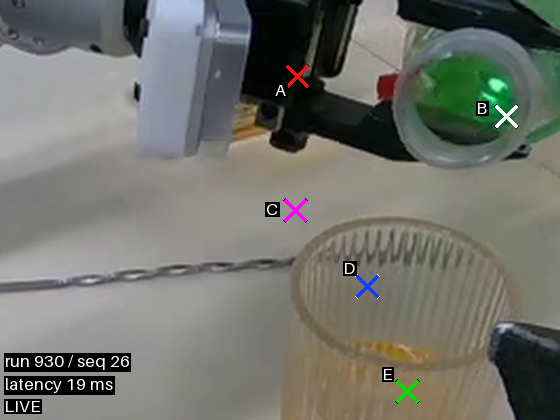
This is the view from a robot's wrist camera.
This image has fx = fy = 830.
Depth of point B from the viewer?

10.6 inches

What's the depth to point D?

11.5 inches

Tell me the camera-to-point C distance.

17.2 inches

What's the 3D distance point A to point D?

3.1 inches

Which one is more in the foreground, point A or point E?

Point E

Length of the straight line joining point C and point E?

7.8 inches

